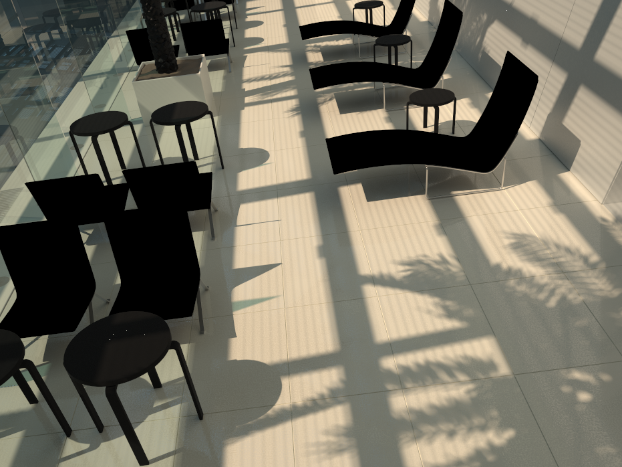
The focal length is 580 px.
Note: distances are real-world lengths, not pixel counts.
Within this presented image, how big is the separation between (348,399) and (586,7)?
17.2ft

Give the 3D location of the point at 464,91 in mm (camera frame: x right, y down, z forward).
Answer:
(2278, -2059, 9122)

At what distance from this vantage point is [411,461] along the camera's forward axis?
3.56 meters

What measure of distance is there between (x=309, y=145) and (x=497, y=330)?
4.23 metres

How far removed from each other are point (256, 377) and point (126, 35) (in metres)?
9.08

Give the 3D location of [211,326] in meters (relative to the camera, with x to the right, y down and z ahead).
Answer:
(-0.86, 0.79, 4.97)

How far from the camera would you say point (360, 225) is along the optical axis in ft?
20.2

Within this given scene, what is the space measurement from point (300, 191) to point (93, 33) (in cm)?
413

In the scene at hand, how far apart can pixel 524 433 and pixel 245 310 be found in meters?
2.55

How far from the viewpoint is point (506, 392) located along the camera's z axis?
3988mm

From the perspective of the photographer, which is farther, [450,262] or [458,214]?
[458,214]

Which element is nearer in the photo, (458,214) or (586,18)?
(458,214)

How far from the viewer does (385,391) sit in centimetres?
412

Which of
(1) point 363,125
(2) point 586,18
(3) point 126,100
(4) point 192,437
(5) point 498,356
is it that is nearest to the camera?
(4) point 192,437

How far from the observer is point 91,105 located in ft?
30.3

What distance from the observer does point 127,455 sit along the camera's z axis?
3843mm

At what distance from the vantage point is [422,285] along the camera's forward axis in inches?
203

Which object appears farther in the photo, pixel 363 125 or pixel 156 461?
pixel 363 125

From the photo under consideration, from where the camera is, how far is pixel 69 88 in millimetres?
8447

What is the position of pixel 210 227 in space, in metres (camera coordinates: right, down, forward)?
(-1.05, -0.06, 6.24)

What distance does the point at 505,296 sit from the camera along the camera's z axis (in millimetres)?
4907

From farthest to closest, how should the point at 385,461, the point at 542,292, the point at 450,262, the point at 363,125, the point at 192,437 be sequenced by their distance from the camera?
the point at 363,125 > the point at 450,262 > the point at 542,292 > the point at 192,437 > the point at 385,461

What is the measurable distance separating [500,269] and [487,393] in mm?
1548
